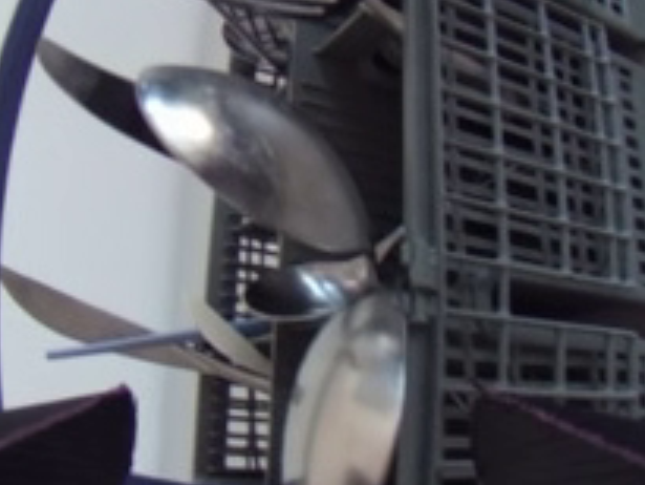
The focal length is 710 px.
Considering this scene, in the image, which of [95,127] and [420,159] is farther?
[95,127]

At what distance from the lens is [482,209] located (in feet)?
0.550

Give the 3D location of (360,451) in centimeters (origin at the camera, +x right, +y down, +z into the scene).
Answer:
(0.8, 4.3, 14.4)

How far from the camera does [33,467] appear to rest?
71 millimetres

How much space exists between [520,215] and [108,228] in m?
0.674

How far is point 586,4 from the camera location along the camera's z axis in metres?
0.214

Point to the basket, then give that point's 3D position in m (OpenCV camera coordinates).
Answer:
(552, 121), at (0.063, -0.033, 0.186)

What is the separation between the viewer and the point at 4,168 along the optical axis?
0.595 feet

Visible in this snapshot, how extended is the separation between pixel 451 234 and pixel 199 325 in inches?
5.05

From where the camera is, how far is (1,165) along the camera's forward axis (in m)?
0.180

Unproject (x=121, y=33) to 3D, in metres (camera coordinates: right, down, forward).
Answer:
(-0.253, -0.263, 0.845)

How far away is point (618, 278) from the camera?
189 mm

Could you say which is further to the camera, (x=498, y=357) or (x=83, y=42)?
(x=83, y=42)

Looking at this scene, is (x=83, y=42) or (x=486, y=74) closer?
(x=486, y=74)

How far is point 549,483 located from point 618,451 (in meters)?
0.018

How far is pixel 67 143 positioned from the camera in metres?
0.781

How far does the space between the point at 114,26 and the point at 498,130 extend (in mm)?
772

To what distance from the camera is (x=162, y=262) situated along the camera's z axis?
2.626 feet
